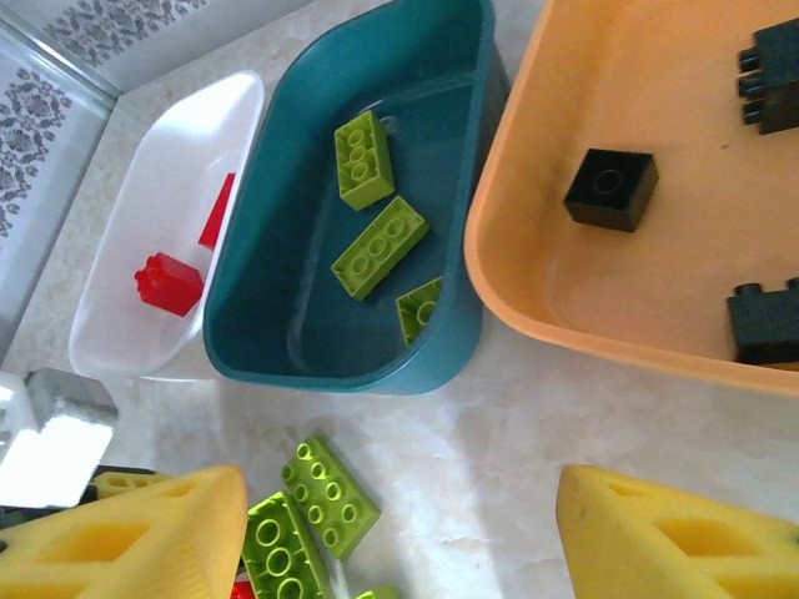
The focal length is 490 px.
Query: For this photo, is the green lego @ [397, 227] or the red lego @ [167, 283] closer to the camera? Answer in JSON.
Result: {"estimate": "green lego"}
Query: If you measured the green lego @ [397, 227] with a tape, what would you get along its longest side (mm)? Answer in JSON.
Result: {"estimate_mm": 64}
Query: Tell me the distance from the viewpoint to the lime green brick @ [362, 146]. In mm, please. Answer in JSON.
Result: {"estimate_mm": 335}
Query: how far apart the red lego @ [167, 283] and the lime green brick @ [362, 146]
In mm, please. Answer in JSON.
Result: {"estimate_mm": 189}
